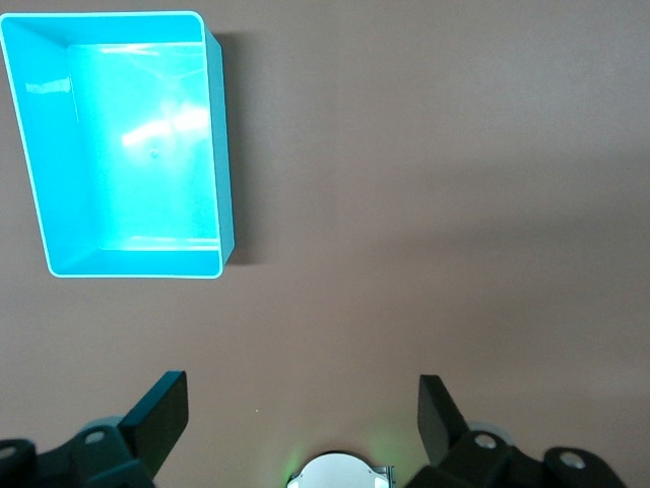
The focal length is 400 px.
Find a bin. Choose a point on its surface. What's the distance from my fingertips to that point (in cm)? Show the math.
Where the fingertips would meet: pixel (303, 397), depth ≈ 16.4 cm
Bin: pixel (218, 153), depth ≈ 54.6 cm
Ahead = object depth - fingertip depth = 54.6 - 16.4 = 38.2 cm
Right of the fingertips ≈ -14.2 cm
Down from the fingertips ≈ -19.5 cm
Straight-line distance = sqrt(ahead^2 + right^2 + down^2) = sqrt(38.2^2 + (-14.2)^2 + (-19.5)^2) = 45.2 cm
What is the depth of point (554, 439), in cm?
70.1
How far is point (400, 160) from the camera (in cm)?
58.1
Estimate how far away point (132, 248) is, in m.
0.632
